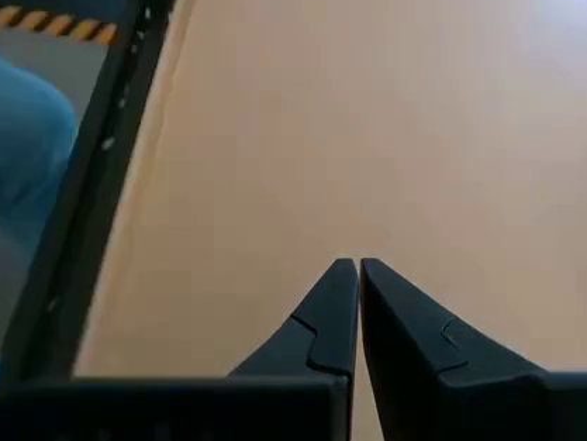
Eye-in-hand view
Does the spot at (311, 72) fall at a range of less than 0.1 m from the camera? True or false?
Answer: False
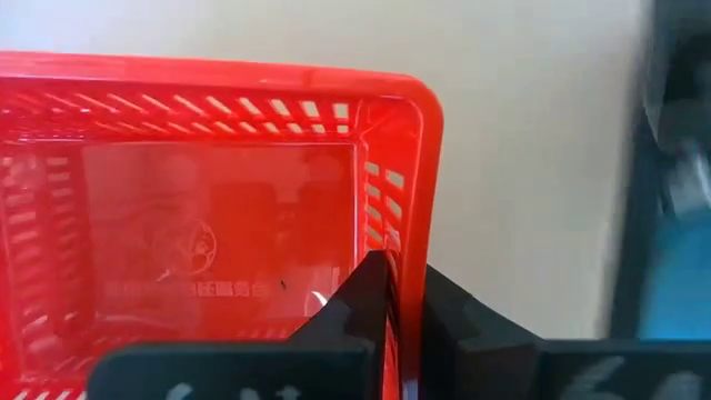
Does the spot at (553, 126) fall at a range of less than 0.3 m from the camera? True or false?
Answer: True
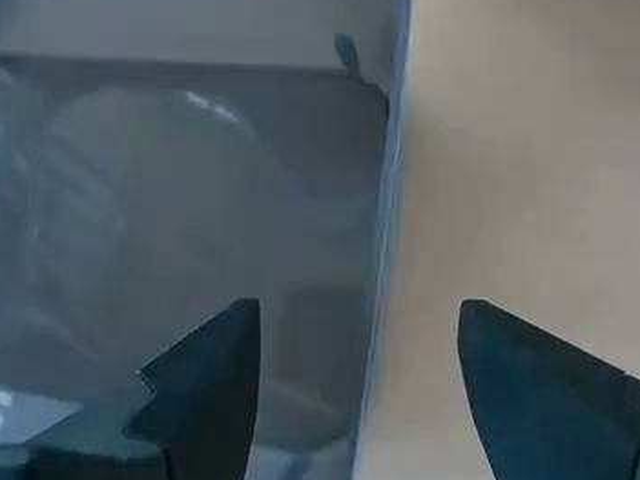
Does the spot at (487, 42) fall at a range of less than 0.35 m from the camera? True or false?
Answer: True
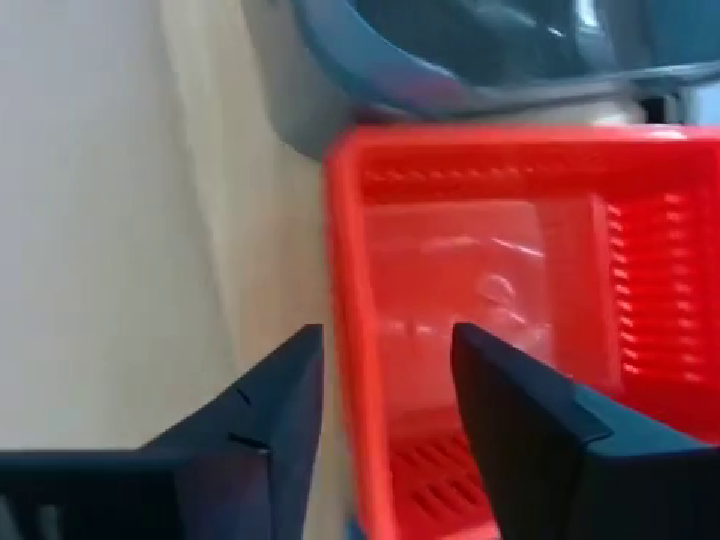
Does the spot at (530, 257) fall at a range of less than 0.4 m from the camera? True or false?
Answer: True
